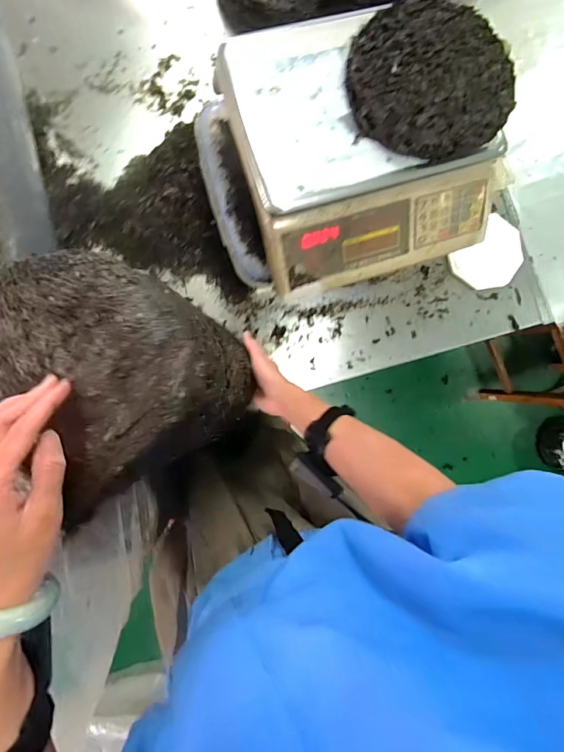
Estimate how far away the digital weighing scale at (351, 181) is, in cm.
55.9
